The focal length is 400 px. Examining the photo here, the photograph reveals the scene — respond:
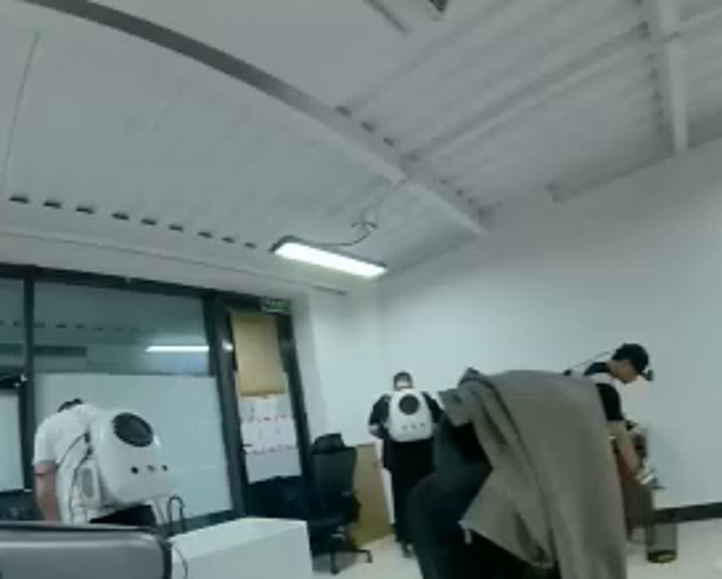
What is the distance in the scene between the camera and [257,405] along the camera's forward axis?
3.344m

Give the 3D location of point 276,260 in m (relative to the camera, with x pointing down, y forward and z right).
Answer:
(-0.282, 3.663, -0.763)

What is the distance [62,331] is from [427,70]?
2892 mm

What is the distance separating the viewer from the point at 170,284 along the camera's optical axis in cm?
320.2

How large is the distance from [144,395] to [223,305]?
3.637 feet

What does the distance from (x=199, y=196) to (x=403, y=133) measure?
1412 mm

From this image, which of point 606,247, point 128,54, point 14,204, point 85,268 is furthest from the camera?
point 606,247

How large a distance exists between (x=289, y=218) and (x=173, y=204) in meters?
0.915

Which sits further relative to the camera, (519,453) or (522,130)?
(522,130)

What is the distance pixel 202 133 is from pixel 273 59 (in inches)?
31.13

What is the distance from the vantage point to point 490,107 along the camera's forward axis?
2.545 metres

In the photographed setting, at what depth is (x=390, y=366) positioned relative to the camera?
3973 millimetres

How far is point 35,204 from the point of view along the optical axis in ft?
6.999

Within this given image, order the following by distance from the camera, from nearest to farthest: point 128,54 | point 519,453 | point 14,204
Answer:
point 519,453, point 128,54, point 14,204

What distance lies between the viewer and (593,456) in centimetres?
65.3

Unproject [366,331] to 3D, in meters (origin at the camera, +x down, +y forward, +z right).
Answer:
(0.434, 4.207, 0.062)

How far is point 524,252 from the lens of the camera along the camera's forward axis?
3495 millimetres

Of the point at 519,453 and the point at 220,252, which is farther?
the point at 220,252

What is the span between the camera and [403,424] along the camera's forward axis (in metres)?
2.875

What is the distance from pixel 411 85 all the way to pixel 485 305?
1.995 m

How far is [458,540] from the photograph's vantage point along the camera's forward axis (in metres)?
0.637

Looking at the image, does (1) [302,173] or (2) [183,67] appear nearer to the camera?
(2) [183,67]

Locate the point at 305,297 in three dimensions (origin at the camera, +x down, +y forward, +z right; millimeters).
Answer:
(69, 3947, -539)
